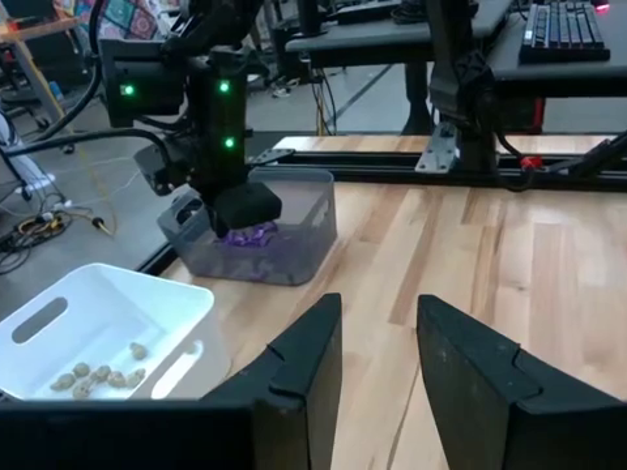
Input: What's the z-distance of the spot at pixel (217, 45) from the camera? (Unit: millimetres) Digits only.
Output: 378
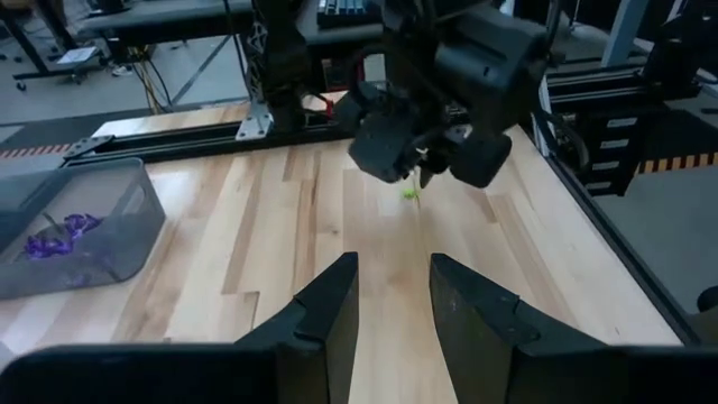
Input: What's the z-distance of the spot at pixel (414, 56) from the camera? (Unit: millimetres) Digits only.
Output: 289
